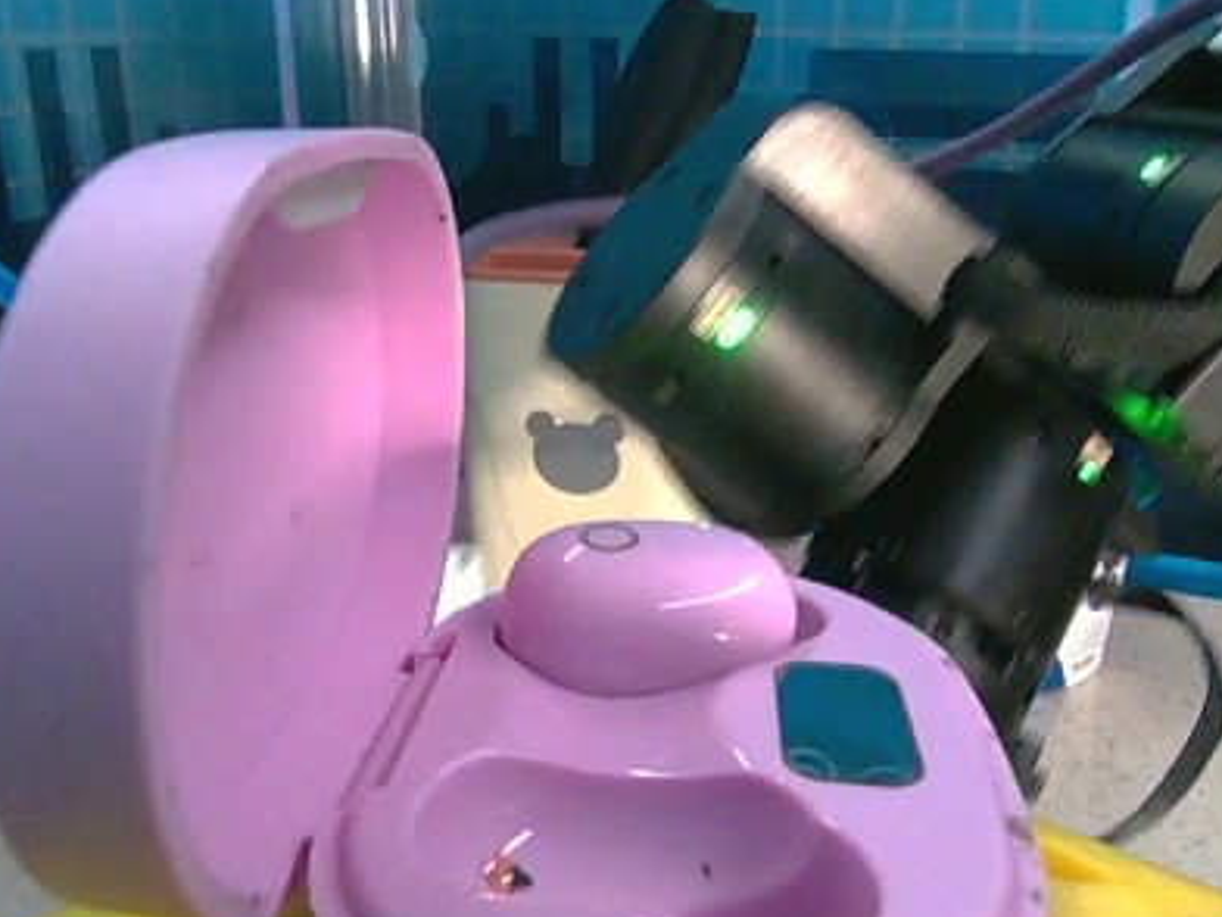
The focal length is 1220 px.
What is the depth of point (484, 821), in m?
0.07
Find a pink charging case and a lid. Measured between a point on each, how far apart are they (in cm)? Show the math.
Pink charging case: pixel (653, 840), depth ≈ 6.8 cm
Lid: pixel (210, 500), depth ≈ 6.6 cm
Gap across the image ≈ 3.1 cm
Depth gap = 6.8 - 6.6 = 0.2 cm
Distance = √(gap across the image² + depth gap²) = √(3.1² + 0.2²) = 3.1 cm
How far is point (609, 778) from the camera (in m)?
0.07
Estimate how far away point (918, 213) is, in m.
0.22
